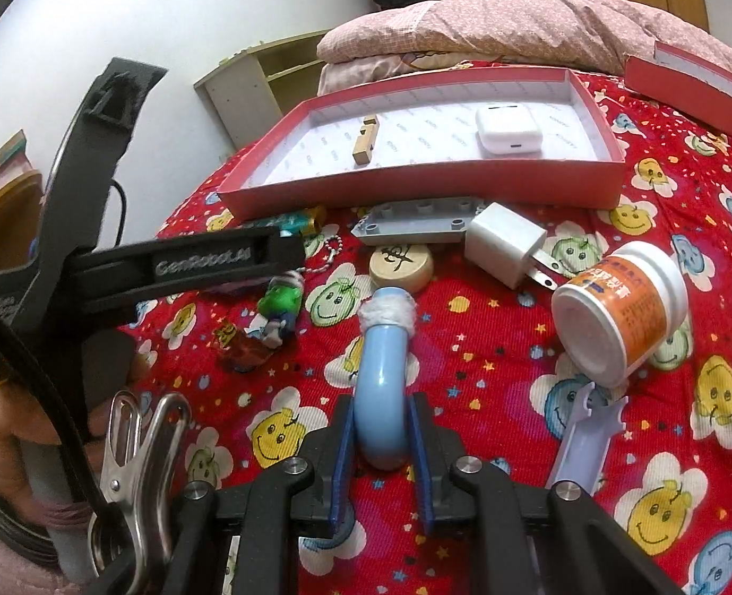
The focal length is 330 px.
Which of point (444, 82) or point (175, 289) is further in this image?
point (444, 82)

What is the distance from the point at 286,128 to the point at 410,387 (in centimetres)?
29.5

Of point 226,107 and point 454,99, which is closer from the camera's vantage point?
point 454,99

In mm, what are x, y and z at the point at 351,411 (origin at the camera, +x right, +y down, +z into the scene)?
(-5, 39, 108)

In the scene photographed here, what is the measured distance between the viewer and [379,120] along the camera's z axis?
0.287 meters

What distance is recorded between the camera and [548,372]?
0.360 ft

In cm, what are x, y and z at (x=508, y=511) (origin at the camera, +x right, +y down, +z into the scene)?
(3.1, 4.7, 5.6)

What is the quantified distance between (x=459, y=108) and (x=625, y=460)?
11.52 inches

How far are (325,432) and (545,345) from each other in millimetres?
91

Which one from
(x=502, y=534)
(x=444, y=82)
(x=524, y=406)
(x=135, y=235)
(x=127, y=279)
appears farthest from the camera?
(x=135, y=235)

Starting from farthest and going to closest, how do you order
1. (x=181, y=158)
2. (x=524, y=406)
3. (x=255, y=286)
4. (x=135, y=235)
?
1. (x=181, y=158)
2. (x=135, y=235)
3. (x=255, y=286)
4. (x=524, y=406)

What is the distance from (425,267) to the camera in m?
0.149

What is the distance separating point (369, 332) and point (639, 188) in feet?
0.607

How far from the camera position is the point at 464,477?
69mm

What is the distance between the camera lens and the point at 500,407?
0.360 feet

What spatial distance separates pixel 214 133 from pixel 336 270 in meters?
1.584

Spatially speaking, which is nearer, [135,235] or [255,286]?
[255,286]

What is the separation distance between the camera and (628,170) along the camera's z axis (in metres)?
0.151

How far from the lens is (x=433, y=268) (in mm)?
158

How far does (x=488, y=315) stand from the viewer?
0.438 ft

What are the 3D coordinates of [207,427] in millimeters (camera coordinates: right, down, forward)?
(-85, 67, 150)

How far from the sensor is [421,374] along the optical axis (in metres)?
0.129

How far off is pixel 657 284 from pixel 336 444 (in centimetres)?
11.6
